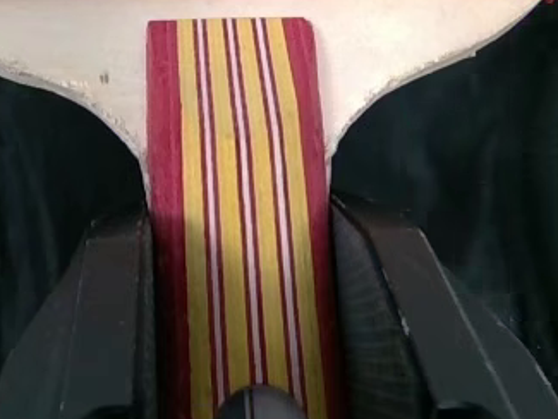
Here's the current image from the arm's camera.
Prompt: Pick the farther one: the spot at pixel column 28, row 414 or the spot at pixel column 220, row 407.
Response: the spot at pixel column 220, row 407

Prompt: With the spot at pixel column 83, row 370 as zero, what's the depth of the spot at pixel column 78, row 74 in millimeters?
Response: about 35 mm

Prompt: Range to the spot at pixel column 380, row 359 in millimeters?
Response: about 73 mm

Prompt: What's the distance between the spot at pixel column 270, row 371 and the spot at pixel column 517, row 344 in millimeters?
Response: about 27 mm

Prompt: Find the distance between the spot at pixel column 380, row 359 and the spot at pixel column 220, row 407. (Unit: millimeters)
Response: about 20 mm

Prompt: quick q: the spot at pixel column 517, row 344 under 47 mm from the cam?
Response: no

